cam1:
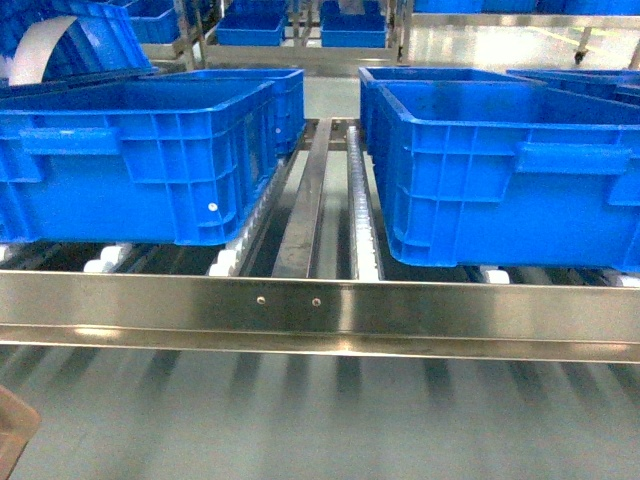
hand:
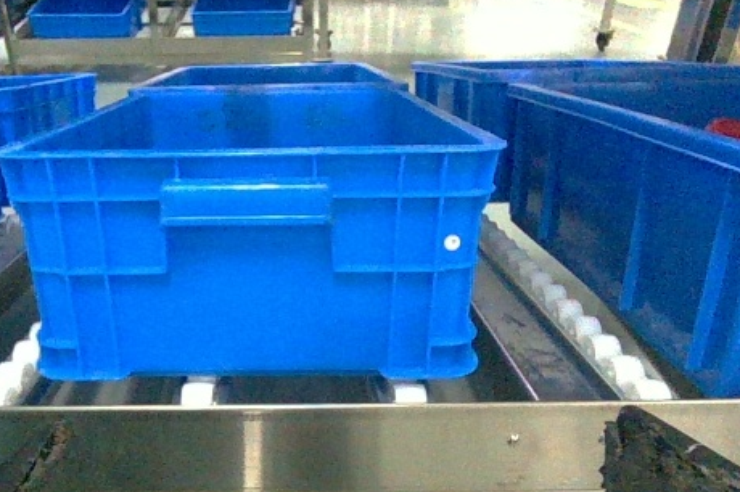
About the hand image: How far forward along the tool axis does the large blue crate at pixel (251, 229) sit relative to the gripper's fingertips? 28.6 centimeters
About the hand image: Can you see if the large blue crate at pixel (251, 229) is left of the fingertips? Yep
